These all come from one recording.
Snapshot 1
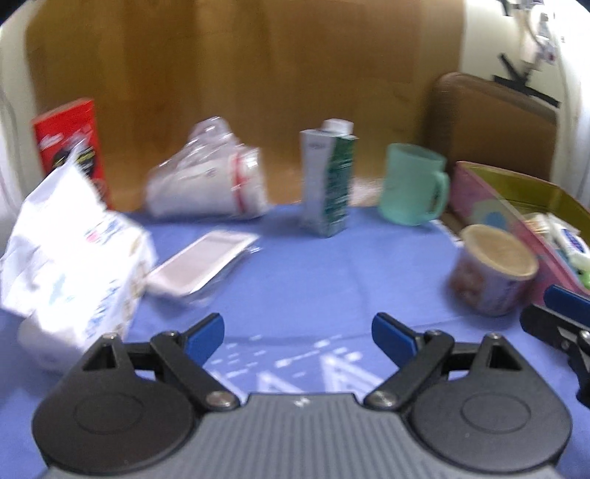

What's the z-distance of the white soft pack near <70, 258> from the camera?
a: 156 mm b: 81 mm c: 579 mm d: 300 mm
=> a: 156 mm
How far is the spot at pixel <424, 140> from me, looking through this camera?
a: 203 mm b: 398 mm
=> b: 398 mm
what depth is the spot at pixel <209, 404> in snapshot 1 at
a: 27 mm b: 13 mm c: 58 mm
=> c: 58 mm
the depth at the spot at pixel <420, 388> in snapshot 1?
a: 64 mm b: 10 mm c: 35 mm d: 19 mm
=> a: 64 mm
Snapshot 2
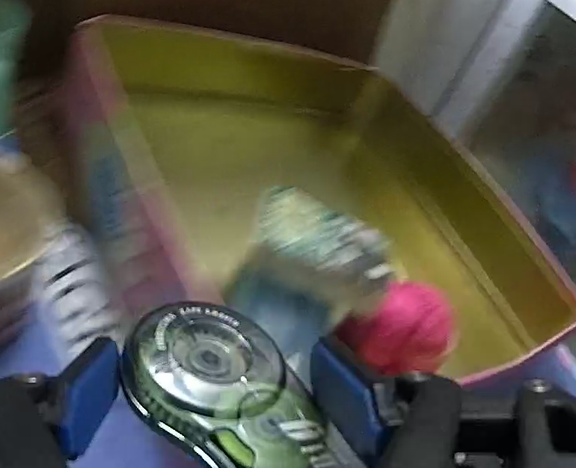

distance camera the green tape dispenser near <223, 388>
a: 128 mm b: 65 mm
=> a: 128 mm
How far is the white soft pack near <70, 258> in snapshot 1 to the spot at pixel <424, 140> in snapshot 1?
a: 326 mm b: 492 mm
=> b: 492 mm
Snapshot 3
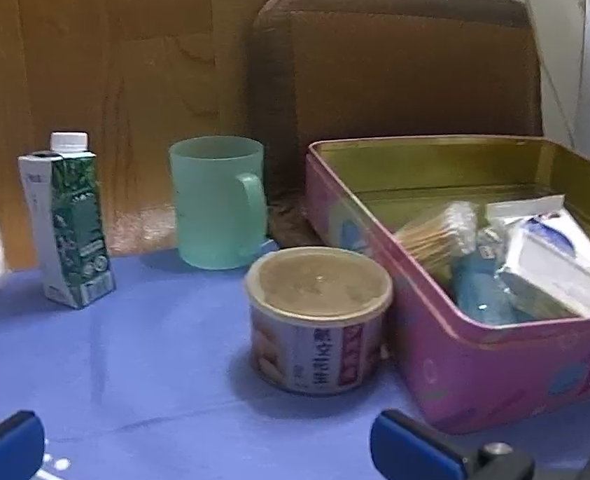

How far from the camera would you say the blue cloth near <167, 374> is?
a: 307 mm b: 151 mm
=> a: 307 mm
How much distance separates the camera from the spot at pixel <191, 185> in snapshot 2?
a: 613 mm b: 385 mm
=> b: 385 mm
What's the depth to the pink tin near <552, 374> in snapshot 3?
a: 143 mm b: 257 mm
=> b: 257 mm
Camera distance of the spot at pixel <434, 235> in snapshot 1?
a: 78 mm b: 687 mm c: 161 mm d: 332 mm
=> d: 332 mm
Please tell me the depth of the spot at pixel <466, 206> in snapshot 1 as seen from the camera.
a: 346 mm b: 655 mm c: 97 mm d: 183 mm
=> a: 346 mm
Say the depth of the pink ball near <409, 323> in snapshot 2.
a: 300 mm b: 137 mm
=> a: 300 mm
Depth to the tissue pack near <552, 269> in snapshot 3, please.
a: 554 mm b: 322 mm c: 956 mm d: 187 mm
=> b: 322 mm
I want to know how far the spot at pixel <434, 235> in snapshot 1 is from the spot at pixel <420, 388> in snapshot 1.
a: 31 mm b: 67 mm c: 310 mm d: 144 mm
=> c: 310 mm
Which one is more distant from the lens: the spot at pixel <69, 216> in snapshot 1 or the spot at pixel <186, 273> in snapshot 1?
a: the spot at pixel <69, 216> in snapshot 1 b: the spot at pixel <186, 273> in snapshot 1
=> b: the spot at pixel <186, 273> in snapshot 1
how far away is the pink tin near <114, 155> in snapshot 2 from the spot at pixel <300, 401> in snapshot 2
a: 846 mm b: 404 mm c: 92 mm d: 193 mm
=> d: 193 mm
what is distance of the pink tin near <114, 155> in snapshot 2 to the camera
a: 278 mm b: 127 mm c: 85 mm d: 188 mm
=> a: 278 mm
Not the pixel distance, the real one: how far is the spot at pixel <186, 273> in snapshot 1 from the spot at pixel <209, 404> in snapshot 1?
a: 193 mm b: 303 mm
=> a: 193 mm
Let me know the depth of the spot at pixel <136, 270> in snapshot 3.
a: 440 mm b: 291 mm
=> a: 440 mm
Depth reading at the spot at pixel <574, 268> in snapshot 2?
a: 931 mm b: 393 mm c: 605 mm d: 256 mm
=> c: 605 mm
